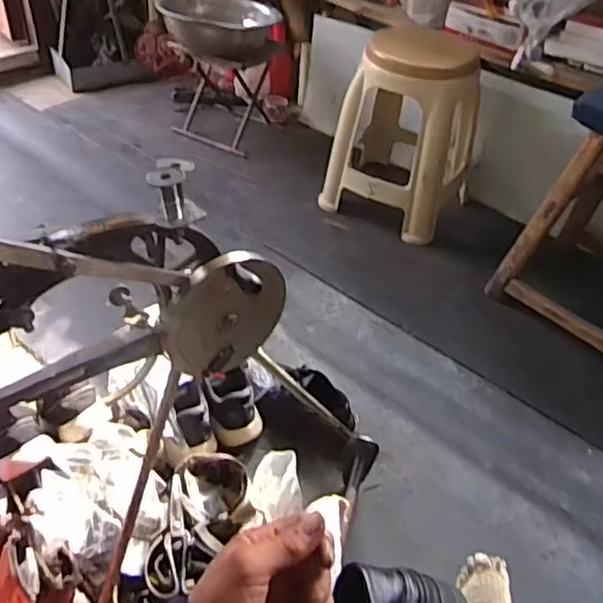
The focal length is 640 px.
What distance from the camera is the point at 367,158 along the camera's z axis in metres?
1.79

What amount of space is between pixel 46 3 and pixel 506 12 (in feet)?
4.28

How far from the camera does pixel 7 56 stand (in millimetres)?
1911

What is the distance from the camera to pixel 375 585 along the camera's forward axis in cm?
47.2

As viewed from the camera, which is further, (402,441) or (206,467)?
(402,441)

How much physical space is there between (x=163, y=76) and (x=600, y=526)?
1739 millimetres

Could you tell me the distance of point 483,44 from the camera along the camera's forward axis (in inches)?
60.12

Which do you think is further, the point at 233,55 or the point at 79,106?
the point at 79,106

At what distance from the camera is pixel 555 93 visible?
1.43 metres

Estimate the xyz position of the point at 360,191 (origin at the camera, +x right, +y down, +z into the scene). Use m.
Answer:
(0.140, -0.261, 1.513)

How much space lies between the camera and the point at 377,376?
121.2 cm

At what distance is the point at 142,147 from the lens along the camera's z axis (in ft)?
5.67

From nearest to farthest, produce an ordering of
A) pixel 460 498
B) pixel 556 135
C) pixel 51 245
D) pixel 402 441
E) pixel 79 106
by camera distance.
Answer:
pixel 51 245
pixel 460 498
pixel 402 441
pixel 556 135
pixel 79 106

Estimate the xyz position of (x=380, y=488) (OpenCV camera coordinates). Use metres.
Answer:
(0.126, 0.297, 1.010)

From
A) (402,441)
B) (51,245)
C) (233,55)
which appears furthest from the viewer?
(233,55)

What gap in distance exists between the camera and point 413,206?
149.0 centimetres

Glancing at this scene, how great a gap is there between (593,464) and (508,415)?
0.15 meters

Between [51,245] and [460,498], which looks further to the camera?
[460,498]

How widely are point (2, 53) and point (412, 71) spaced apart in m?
1.28

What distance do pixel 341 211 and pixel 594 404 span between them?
2.438 feet

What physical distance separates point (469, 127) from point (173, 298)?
3.571ft

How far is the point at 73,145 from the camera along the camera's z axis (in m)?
1.70

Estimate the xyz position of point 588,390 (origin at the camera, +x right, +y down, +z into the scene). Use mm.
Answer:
(554, 173, 1229)
